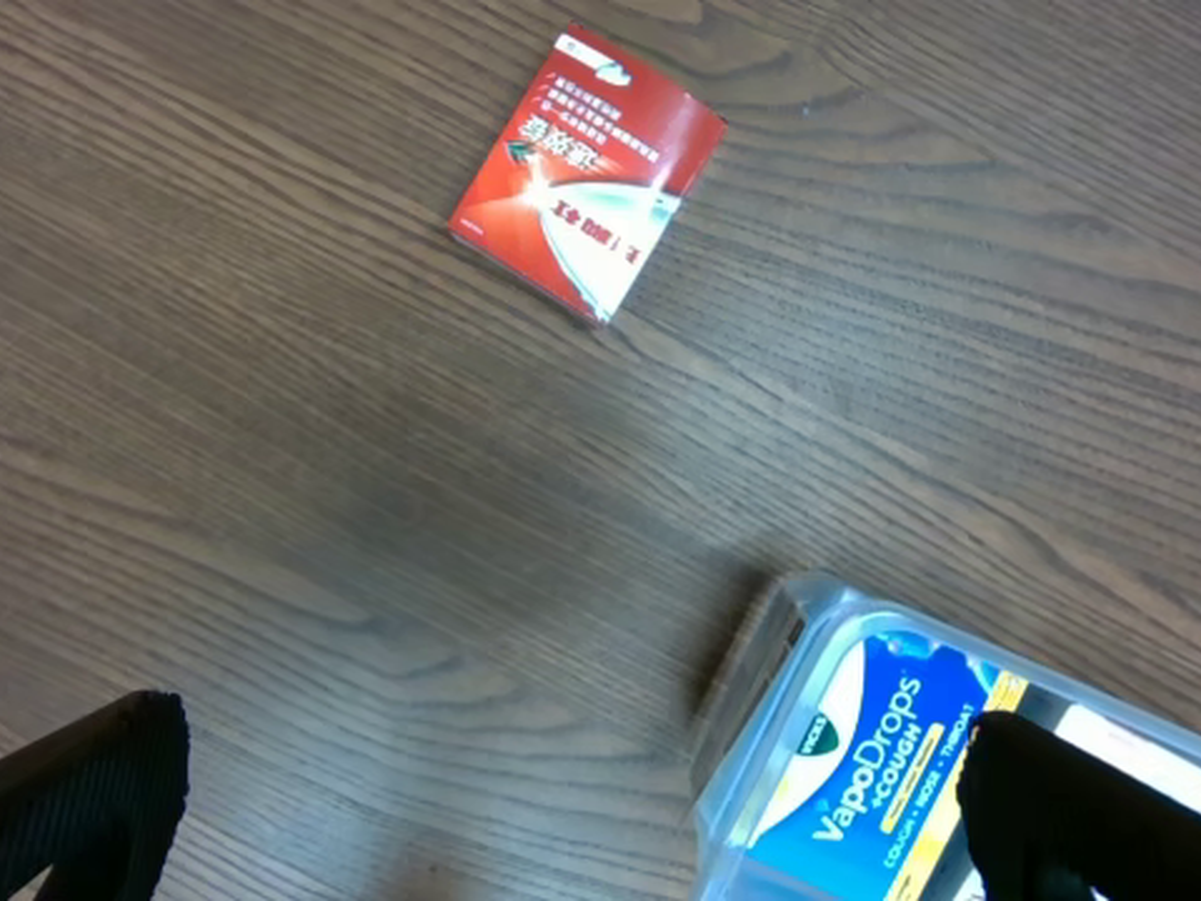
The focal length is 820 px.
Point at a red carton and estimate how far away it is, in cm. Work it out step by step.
Location: (609, 138)
Endpoints: (526, 277), (651, 68)
Size in pixels = √((651 − 526)² + (277 − 68)²) = 244 px
Real size ≈ 8.6 cm
Distance = focal length × real size / size in pixels = 820 × 8.6 / 244 = 28.9 cm
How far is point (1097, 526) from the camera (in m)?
0.339
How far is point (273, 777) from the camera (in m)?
0.351
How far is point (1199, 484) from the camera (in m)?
0.337
